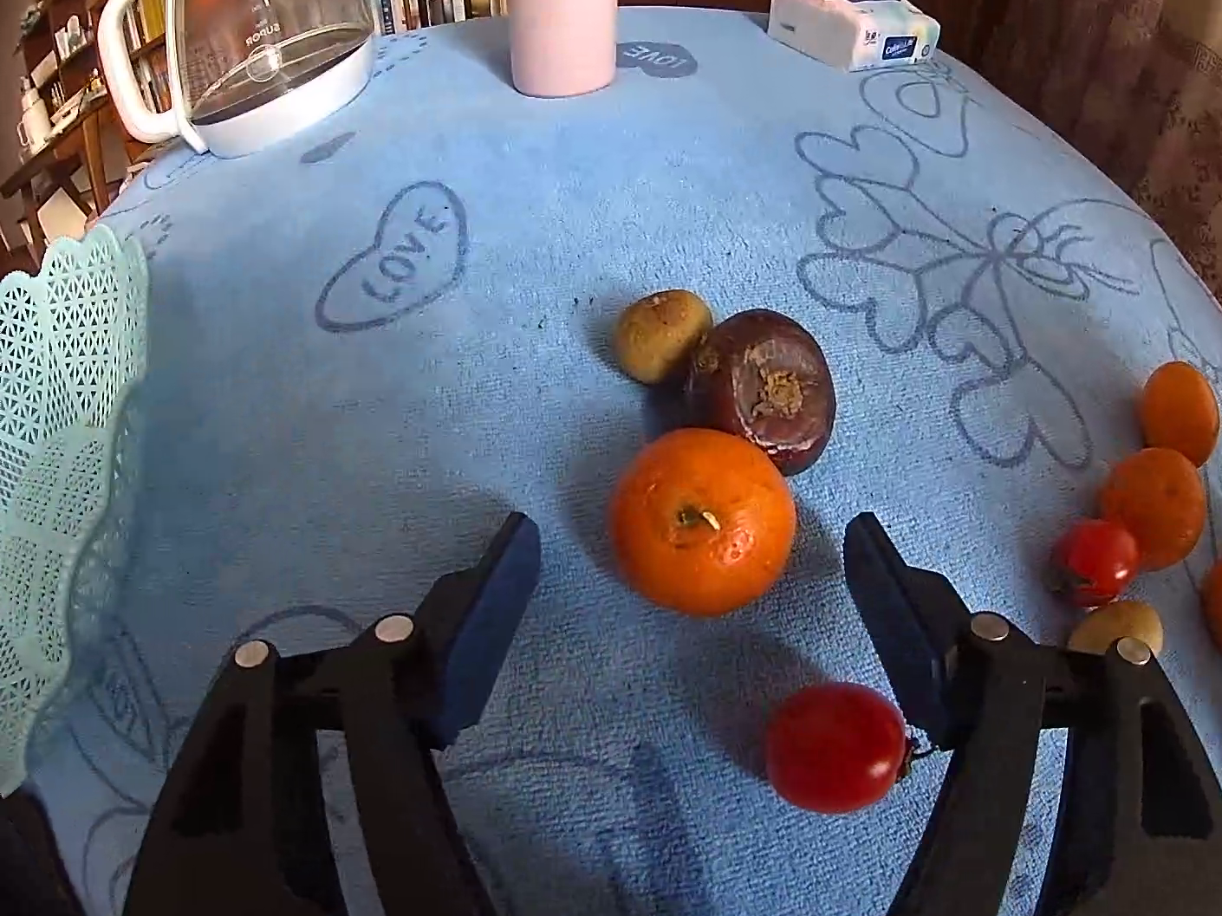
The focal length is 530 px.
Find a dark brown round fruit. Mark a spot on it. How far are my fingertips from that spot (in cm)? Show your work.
Where the fingertips would meet: pixel (687, 524), depth ≈ 13.1 cm
Dark brown round fruit: pixel (758, 371), depth ≈ 12.6 cm
Forward = object depth - fingertip depth = 12.6 - 13.1 = -0.5 cm
Right of the fingertips ≈ 1.7 cm
Down from the fingertips ≈ -3.8 cm
Distance = √(forward² + right² + down²) = √((-0.5)² + 1.7² + (-3.8)²) = 4.2 cm
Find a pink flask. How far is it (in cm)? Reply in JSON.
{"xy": [546, 55], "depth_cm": 24.6}
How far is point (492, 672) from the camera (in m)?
0.081
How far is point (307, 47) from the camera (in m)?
0.211
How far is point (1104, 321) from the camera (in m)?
0.194
